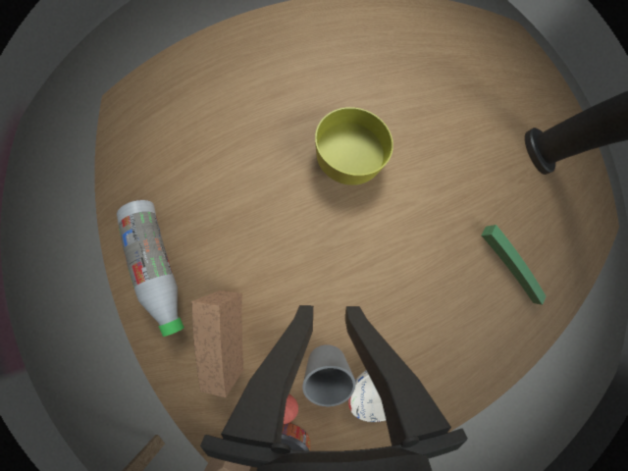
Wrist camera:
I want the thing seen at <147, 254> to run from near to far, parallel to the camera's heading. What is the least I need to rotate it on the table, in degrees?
~18 degrees.

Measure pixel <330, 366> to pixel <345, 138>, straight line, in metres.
~0.241 meters.

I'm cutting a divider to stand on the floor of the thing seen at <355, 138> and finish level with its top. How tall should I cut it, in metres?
~0.030 meters.

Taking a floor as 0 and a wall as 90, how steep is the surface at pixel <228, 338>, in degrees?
~90 degrees.

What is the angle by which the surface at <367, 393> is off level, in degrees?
~0 degrees.

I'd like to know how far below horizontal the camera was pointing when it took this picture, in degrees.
~86 degrees.

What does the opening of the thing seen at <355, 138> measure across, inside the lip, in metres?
~0.079 meters.

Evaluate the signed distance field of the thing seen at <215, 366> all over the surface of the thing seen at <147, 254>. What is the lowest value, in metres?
~0.038 meters.

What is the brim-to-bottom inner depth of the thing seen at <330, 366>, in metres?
~0.052 meters.

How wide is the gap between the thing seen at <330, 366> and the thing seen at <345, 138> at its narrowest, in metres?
~0.179 meters.

